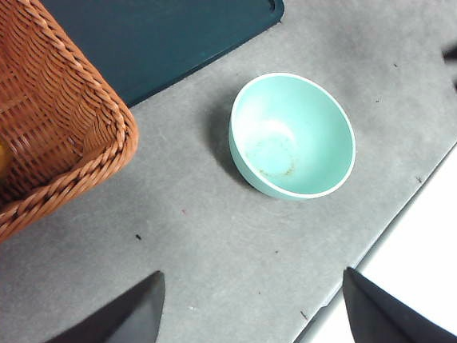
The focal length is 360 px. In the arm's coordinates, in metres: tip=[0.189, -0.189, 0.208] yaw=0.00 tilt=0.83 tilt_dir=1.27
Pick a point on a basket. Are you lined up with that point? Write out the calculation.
Basket: at (69, 131)
Spot straight below the gripper: (185, 323)
Gap right in the picture ≈ -0.105 m
Gap up in the picture ≈ 0.141 m
Picture right, in the arm's axes = (cos(yaw), sin(yaw)) = (cos(0.00), sin(0.00)) = (1.000, 0.000)
Picture up, in the arm's axes = (-sin(yaw), cos(yaw)) = (0.000, 1.000)
Move = gap right × picture right + gap up × picture up = -0.105 × (1.000, 0.000) + 0.141 × (0.000, 1.000) = (-0.105, 0.141) m
Target = tip + move = (0.189, -0.189) + (-0.105, 0.141) = (0.084, -0.048) m
Length of the move = √((-0.105)² + 0.141²) = 0.176 m
Lined up (within 0.02 m)? 0.176 ≥ 0.02, so no
